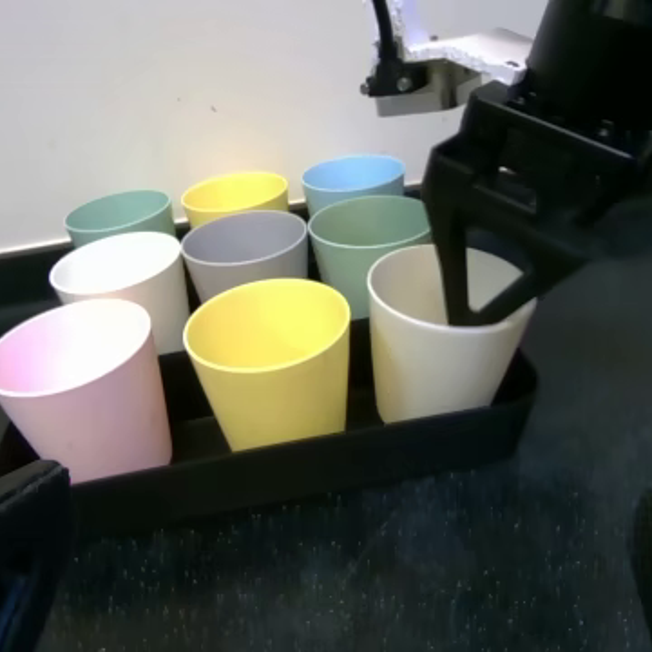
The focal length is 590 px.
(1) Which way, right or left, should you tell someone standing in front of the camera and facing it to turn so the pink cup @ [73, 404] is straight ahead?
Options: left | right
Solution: right
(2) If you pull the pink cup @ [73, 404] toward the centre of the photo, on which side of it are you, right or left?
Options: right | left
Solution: right
